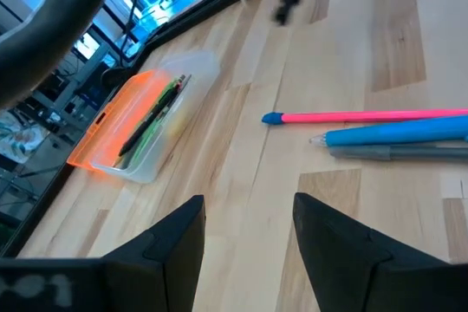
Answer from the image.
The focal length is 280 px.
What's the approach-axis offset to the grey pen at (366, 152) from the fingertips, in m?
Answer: 0.09 meters
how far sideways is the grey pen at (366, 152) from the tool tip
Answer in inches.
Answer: 3 inches to the right
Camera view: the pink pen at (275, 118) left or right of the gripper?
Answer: right
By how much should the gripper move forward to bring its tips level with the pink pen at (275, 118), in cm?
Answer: 17 centimeters
